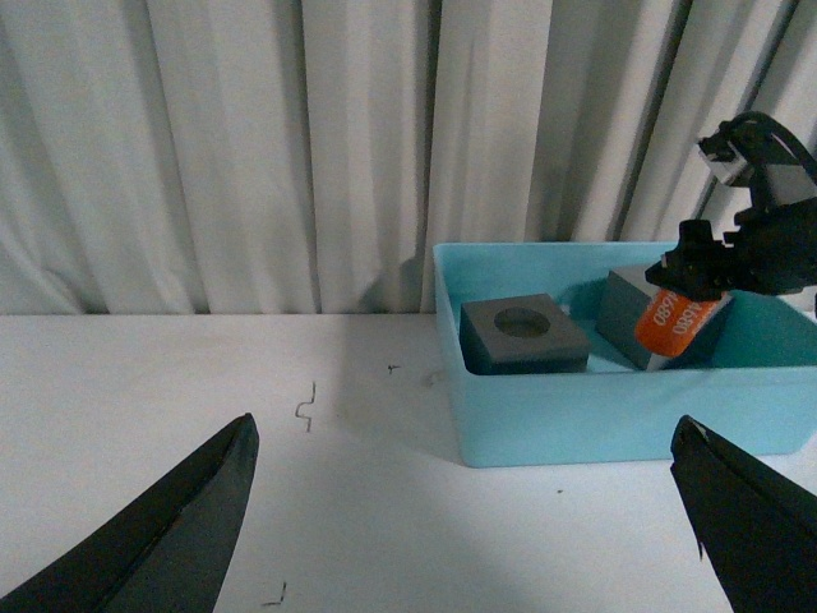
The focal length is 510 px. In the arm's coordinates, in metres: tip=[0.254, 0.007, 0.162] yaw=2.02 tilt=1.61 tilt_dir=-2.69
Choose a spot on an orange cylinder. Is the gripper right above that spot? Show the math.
Orange cylinder: at (675, 321)
Spot straight below the gripper: below the image
Gap right in the image ≈ 0.194 m
Gap up in the image ≈ 0.250 m
Image right, in the arm's axes = (cos(yaw), sin(yaw)) = (cos(2.02), sin(2.02)) = (-0.434, 0.901)
Image up, in the arm's axes = (-sin(yaw), cos(yaw)) = (-0.901, -0.434)
Move = gap right · image right + gap up · image up = 0.194 · (-0.434, 0.901) + 0.250 · (-0.901, -0.434) = (-0.309, 0.066) m
Target = tip + move = (0.254, 0.007) + (-0.309, 0.066) = (-0.055, 0.073) m
Distance to move = √((-0.309)² + 0.066²) = 0.316 m
Lined up (within 0.02 m)? 0.316 ≥ 0.02, so no
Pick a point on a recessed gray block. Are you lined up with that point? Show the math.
Recessed gray block: at (524, 335)
Spot straight below the gripper: below the image
Gap right in the image ≈ 0.103 m
Gap up in the image ≈ 0.322 m
Image right, in the arm's axes = (cos(yaw), sin(yaw)) = (cos(2.02), sin(2.02)) = (-0.434, 0.901)
Image up, in the arm's axes = (-sin(yaw), cos(yaw)) = (-0.901, -0.434)
Move = gap right · image right + gap up · image up = 0.103 · (-0.434, 0.901) + 0.322 · (-0.901, -0.434) = (-0.335, -0.047) m
Target = tip + move = (0.254, 0.007) + (-0.335, -0.047) = (-0.081, -0.040) m
Distance to move = √((-0.335)² + (-0.047)²) = 0.338 m
Lined up (within 0.02 m)? 0.338 ≥ 0.02, so no
